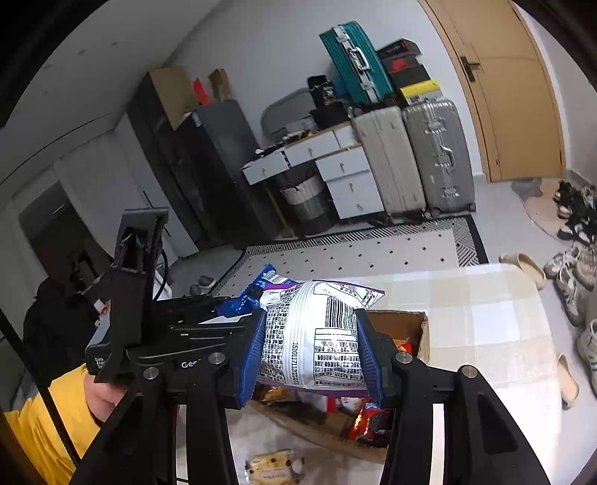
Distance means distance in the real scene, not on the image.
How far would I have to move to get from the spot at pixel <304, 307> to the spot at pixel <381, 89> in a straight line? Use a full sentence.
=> Going straight from the spot at pixel <304, 307> to the spot at pixel <381, 89> covers 5.1 feet.
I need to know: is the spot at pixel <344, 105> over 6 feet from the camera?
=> no
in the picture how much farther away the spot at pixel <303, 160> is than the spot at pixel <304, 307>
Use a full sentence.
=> The difference in camera distance, the spot at pixel <303, 160> minus the spot at pixel <304, 307>, is 4.7 feet.
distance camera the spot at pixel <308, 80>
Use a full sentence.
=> The depth of the spot at pixel <308, 80> is 4.1 feet.
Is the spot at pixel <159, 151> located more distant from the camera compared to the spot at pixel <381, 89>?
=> yes
